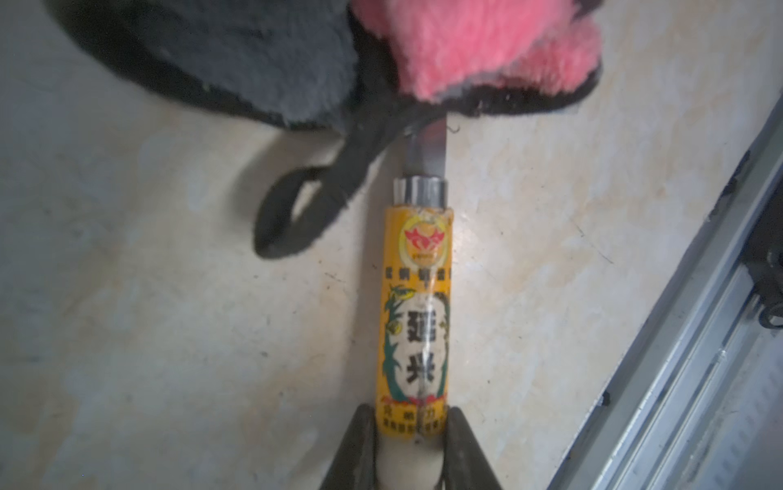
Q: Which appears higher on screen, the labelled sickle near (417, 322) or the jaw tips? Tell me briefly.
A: In the frame, the labelled sickle near (417, 322) appears higher than the jaw tips.
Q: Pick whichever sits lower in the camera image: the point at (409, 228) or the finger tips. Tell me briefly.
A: The finger tips are lower in the camera image.
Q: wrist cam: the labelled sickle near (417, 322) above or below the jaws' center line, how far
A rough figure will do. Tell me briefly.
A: Shift 40 millimetres up to line up.
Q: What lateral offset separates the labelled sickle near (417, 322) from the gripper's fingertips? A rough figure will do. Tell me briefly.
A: 5 millimetres right or so.
